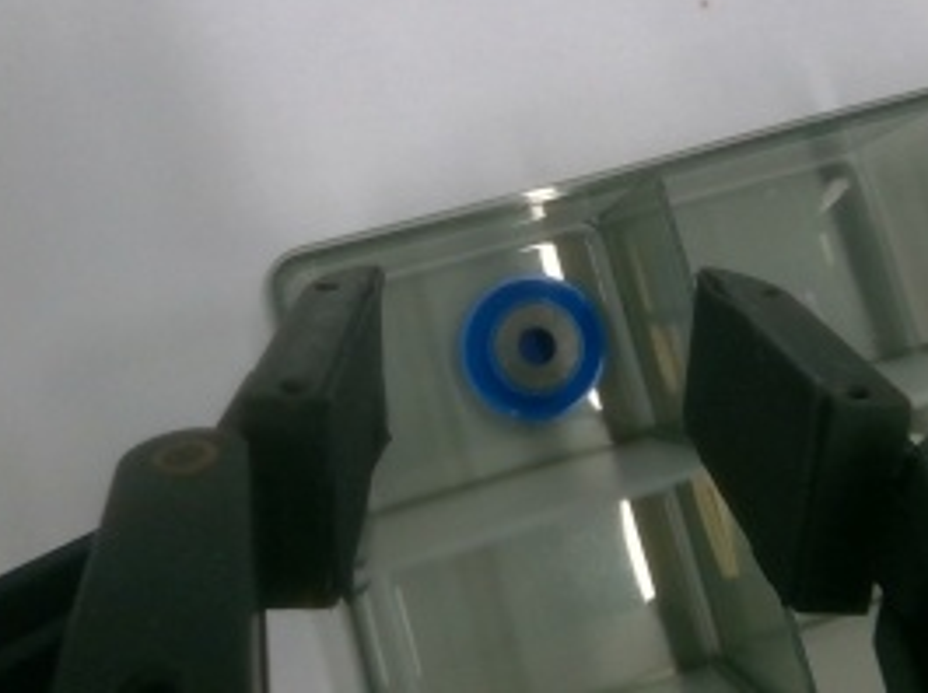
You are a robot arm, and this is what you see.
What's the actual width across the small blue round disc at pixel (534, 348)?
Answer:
1.1 in
